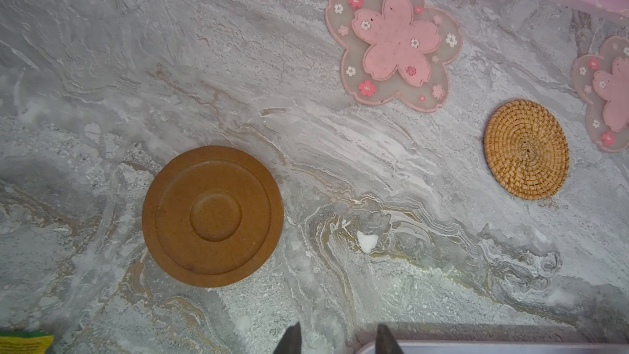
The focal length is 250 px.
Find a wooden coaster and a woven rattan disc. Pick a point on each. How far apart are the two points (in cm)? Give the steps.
Wooden coaster: pixel (213, 204), depth ~ 21.1 cm
Woven rattan disc: pixel (526, 144), depth ~ 27.7 cm
Gap in the image plane ~ 32.3 cm
Depth gap = 27.7 - 21.1 = 6.6 cm
Straight-line distance = sqrt(gap in the image plane**2 + depth gap**2) = sqrt(32.3**2 + 6.6**2) = 33.0 cm
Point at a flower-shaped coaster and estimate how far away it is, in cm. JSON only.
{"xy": [398, 36], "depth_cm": 26.8}
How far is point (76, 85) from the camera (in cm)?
20.7
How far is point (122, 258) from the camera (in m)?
0.199
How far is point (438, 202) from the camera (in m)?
0.253
